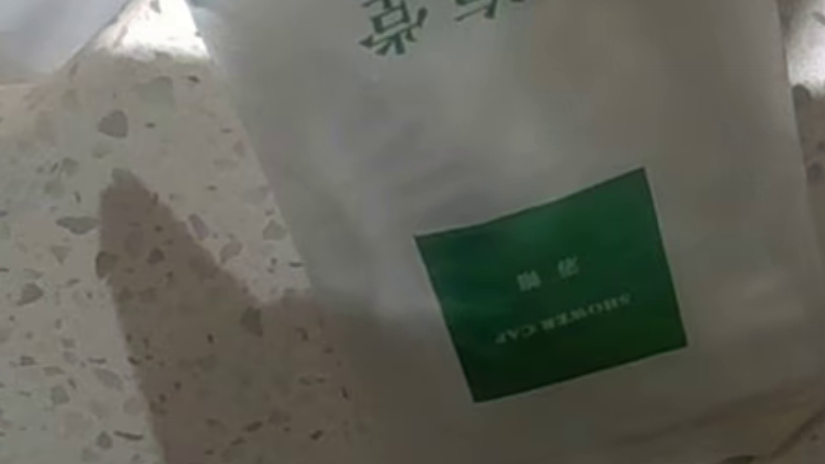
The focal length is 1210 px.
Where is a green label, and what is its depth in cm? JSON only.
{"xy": [557, 289], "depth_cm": 15.6}
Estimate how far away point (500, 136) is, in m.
0.146
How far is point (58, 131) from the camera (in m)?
0.168
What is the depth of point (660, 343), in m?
0.161
